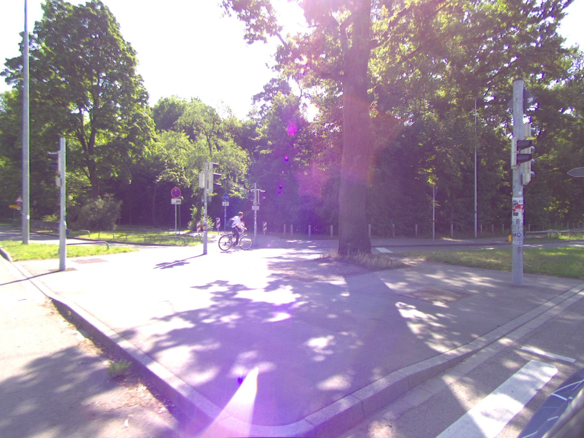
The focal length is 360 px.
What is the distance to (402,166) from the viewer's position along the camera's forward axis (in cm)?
2651

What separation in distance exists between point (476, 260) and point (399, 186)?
49.6ft

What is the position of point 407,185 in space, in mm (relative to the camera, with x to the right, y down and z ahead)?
(8197, -2330, 26342)

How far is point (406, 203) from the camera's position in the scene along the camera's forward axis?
86.7 feet

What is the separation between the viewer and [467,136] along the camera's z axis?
22.0 metres

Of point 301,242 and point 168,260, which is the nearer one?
point 168,260

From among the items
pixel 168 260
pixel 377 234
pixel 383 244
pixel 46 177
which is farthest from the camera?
pixel 46 177

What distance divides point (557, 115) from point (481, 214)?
28.1ft

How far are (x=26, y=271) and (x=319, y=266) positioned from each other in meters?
7.77

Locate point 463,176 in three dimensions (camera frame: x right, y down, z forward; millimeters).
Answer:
(12320, -2971, 26731)

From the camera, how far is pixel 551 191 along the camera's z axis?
3983cm

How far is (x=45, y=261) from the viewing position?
10825mm

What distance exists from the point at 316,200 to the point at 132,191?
37.1 meters

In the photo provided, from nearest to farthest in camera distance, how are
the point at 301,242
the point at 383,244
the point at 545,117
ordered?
the point at 383,244 < the point at 301,242 < the point at 545,117

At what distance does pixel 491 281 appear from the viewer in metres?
8.03

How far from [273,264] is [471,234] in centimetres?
2333

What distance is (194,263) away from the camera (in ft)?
34.7

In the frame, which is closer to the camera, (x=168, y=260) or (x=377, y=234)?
(x=168, y=260)

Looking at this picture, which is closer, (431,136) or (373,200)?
(431,136)

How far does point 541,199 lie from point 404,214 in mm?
16668

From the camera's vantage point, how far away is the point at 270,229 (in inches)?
1393

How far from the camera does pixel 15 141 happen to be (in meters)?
33.4

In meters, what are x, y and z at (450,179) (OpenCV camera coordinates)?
(11.38, -2.74, 26.77)
